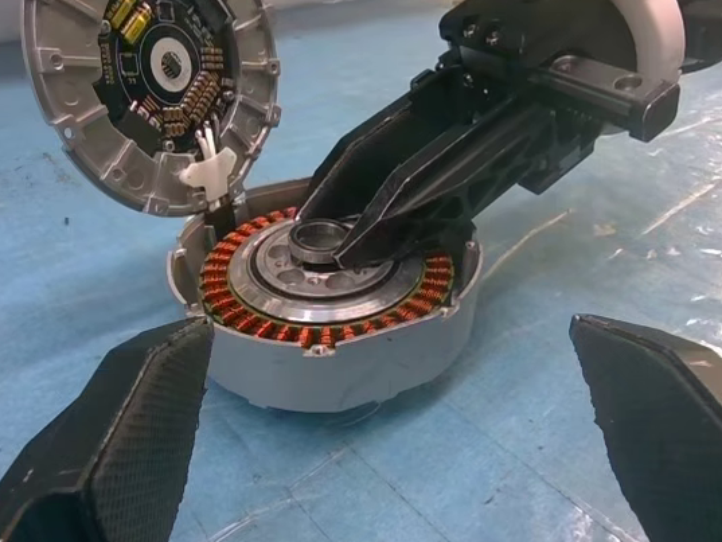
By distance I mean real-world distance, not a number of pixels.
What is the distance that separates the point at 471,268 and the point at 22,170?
264mm

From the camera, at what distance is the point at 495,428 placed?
15.2 centimetres

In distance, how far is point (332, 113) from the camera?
37.0cm

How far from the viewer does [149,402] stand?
71 mm

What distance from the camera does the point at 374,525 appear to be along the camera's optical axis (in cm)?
12.5

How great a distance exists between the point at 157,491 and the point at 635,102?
0.13 meters

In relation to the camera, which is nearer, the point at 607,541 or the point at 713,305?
the point at 607,541

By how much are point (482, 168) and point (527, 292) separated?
7.5 cm

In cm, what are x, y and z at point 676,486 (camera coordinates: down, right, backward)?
(3.0, 4.3, -7.3)

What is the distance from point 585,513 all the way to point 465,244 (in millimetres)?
79

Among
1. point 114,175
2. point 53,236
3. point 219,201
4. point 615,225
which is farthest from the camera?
point 615,225

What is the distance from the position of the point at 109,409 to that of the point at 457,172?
114 mm

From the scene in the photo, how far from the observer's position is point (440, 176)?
15.2cm

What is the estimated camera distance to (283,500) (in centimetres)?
12.9

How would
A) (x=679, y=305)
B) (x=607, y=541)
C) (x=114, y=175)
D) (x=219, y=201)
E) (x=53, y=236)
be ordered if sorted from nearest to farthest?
(x=607, y=541), (x=114, y=175), (x=219, y=201), (x=679, y=305), (x=53, y=236)

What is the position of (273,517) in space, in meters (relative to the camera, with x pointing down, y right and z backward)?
(0.060, -0.021, -0.125)

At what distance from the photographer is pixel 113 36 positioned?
0.476 feet

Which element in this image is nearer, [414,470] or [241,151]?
[414,470]

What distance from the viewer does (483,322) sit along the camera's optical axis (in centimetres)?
19.0

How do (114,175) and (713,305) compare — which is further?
(713,305)

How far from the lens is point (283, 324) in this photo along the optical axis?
0.14 m

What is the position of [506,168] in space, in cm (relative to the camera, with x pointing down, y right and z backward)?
(-3.0, 4.2, -15.8)
